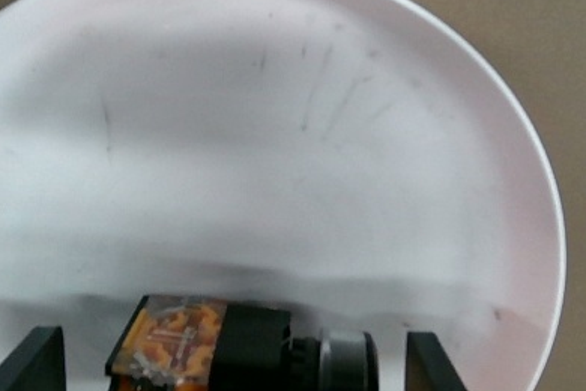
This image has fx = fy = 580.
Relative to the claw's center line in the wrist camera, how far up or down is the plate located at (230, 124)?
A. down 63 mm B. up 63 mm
B. up 63 mm
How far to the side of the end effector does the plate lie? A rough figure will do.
left 2 mm
